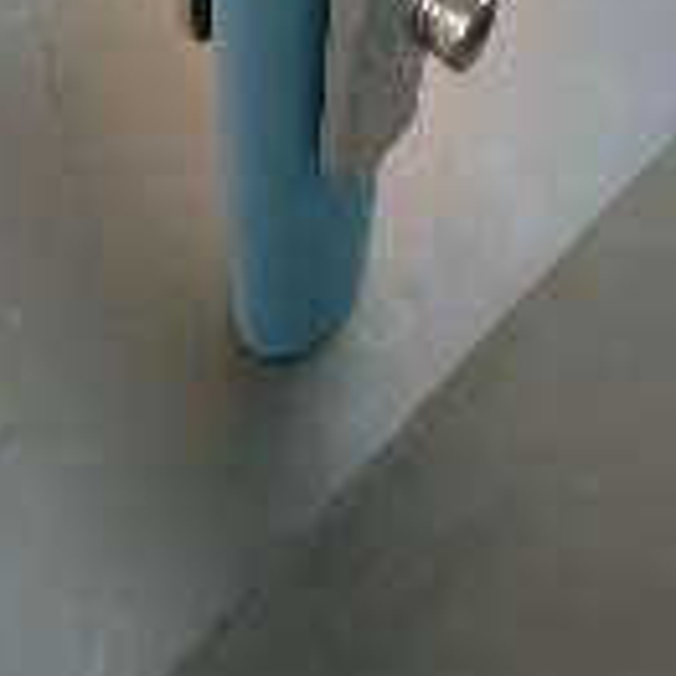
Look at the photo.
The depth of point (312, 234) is 17 cm.
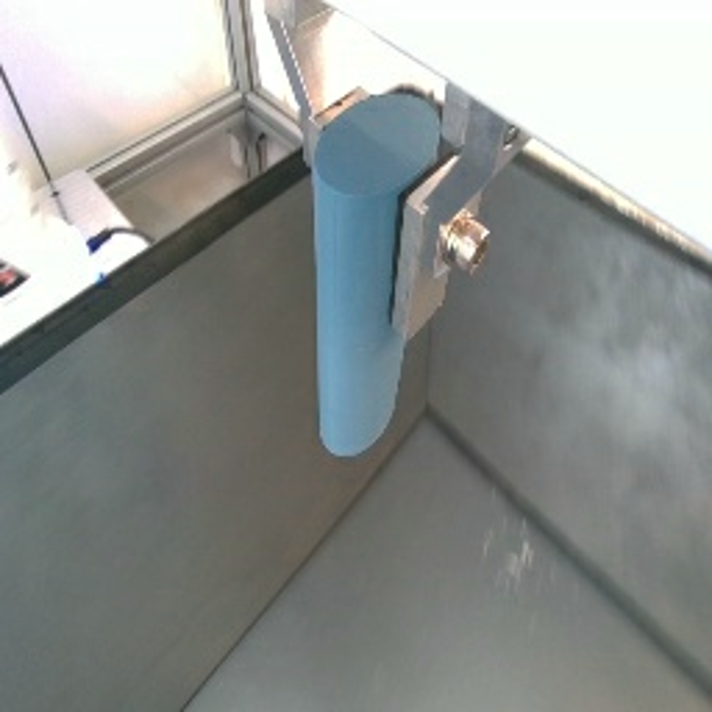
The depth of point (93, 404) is 29 cm.
